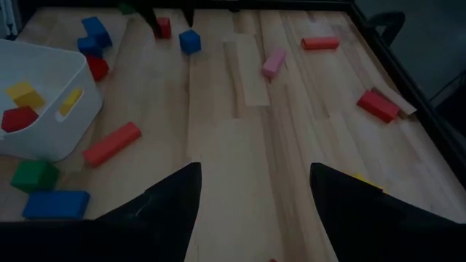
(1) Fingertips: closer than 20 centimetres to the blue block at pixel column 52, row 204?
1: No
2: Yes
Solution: 1: No
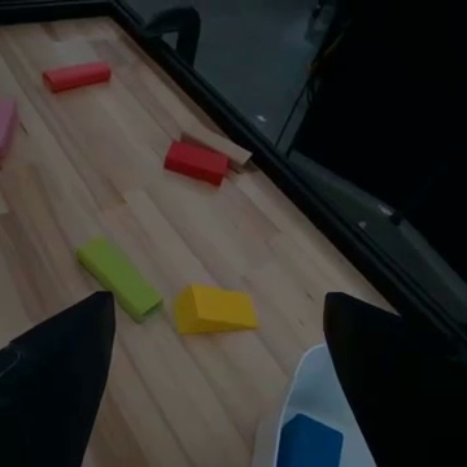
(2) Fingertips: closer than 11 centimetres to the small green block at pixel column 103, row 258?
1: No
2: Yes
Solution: 1: No
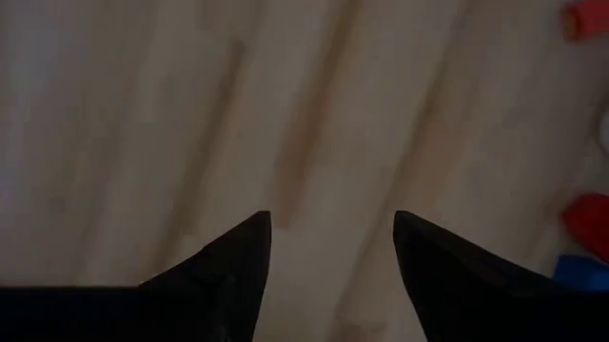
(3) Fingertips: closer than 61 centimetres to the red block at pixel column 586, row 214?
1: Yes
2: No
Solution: 1: Yes
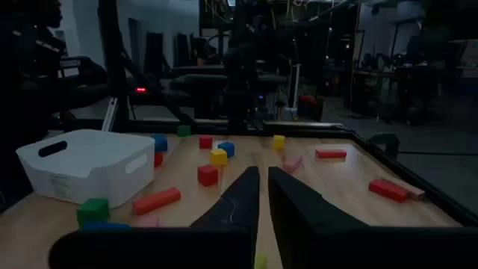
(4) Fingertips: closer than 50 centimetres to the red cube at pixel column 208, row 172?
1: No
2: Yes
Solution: 2: Yes
